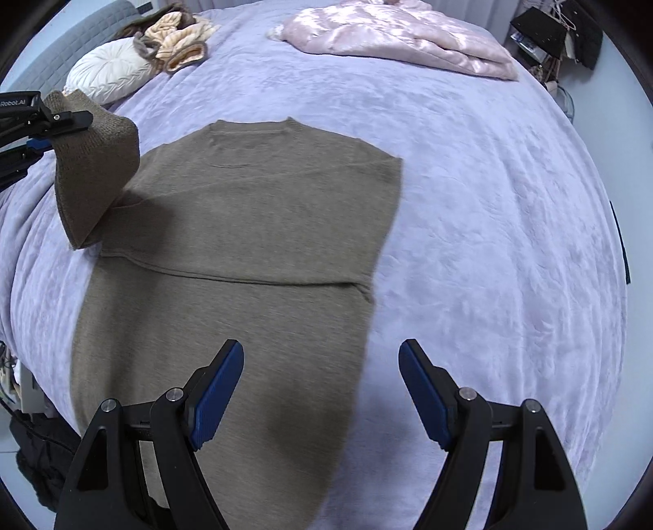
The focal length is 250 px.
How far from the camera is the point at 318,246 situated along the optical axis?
0.835ft

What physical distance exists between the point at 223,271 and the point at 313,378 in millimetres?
142

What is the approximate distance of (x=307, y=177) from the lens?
0.917 ft

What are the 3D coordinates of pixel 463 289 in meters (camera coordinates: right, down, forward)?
(0.149, 0.011, 0.237)

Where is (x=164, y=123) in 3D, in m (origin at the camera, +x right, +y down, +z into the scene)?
(-0.306, -0.302, 0.346)

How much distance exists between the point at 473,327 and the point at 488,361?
4.2cm

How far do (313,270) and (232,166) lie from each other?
0.186 meters

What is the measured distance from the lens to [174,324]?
0.238 metres

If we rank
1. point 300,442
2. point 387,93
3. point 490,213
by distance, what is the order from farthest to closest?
point 387,93
point 490,213
point 300,442

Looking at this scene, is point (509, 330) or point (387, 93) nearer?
point (509, 330)

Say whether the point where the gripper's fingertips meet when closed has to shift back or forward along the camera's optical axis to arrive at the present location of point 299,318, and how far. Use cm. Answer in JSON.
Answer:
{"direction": "forward", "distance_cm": 10.6}

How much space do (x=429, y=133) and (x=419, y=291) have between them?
23.3cm

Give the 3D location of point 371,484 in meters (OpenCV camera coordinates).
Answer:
(0.049, 0.205, 0.186)

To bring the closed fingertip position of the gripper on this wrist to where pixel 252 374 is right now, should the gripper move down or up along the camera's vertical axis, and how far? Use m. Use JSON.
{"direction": "down", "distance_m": 0.054}

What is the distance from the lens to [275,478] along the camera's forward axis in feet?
0.613

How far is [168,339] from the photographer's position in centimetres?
23.2

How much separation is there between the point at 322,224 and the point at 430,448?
10.27 inches

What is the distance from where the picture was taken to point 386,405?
0.690 ft

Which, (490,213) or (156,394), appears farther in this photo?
(490,213)

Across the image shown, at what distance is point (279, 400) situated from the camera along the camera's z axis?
21.2 cm

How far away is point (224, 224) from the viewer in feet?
0.882

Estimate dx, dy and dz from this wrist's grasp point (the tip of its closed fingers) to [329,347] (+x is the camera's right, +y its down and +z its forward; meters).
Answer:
(0.005, 0.027, 0.096)

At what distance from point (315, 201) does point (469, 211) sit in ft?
0.611

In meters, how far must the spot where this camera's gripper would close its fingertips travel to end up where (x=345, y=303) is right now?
0.110

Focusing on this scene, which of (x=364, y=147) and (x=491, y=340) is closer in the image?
(x=491, y=340)

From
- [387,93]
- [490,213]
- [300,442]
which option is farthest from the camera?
[387,93]

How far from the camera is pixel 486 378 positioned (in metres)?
0.208
